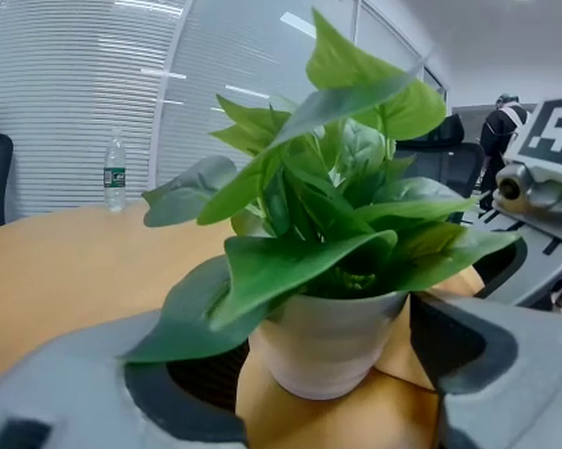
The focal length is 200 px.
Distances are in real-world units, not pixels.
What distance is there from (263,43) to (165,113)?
2.055 ft

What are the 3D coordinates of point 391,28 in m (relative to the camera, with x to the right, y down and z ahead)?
(0.930, -1.856, 1.162)

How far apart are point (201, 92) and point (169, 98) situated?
14.7 cm

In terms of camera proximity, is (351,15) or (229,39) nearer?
(229,39)

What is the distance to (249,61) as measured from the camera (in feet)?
2.798

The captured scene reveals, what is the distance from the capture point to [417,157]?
29.39 inches

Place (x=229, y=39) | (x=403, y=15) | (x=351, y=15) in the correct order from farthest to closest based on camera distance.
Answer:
(x=403, y=15) > (x=351, y=15) > (x=229, y=39)

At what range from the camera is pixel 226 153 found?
95.4 centimetres

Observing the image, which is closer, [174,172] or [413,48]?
[174,172]

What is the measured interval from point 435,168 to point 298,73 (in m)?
0.922

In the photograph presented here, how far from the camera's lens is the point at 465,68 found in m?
1.619

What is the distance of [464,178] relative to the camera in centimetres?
56.1

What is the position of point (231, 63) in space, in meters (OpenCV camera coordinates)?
(-0.285, -0.774, 0.824)

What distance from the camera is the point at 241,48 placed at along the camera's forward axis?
813 mm

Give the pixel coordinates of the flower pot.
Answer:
(326,346)

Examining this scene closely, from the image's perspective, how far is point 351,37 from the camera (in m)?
1.046

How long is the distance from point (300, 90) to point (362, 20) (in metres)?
0.975

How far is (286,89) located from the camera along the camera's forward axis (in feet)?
3.223
